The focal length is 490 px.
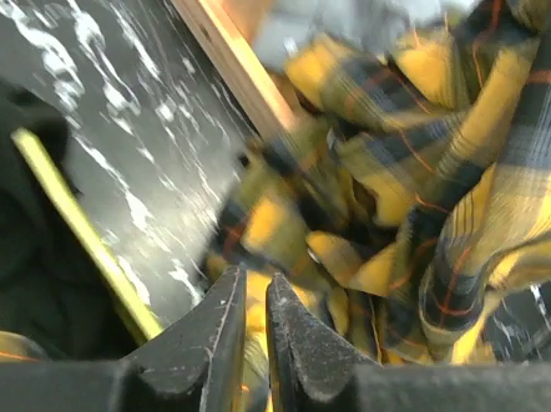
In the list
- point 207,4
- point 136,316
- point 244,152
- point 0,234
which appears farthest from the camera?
point 244,152

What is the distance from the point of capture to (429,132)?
11.13 inches

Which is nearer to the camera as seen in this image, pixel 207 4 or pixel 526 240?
pixel 526 240

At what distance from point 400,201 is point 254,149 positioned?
214 mm

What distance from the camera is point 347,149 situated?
1.086 ft

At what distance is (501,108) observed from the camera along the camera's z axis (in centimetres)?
23.2

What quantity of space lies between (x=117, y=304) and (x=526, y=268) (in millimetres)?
250

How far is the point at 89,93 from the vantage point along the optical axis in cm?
44.9

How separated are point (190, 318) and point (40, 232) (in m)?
0.253

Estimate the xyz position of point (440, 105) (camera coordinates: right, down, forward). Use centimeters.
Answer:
(9.7, -5.9, 29.2)

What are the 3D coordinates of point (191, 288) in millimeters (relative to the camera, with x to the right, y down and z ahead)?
(-76, 74, 439)

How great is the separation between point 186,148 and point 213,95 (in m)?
0.064

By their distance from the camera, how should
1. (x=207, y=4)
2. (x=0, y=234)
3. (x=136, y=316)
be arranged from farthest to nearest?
(x=207, y=4) → (x=0, y=234) → (x=136, y=316)

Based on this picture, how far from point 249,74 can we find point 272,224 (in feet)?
0.458

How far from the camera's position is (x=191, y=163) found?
46.5 cm

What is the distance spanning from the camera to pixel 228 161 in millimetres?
477

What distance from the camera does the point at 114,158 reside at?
1.454 feet

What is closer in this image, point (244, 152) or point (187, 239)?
point (187, 239)

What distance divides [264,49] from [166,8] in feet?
0.352

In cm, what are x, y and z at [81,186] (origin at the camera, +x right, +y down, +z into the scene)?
(-17.2, -1.8, 42.8)

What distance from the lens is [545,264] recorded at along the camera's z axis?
0.856 ft

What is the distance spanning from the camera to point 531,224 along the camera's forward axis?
220 mm

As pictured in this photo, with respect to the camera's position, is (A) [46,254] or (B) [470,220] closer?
(B) [470,220]
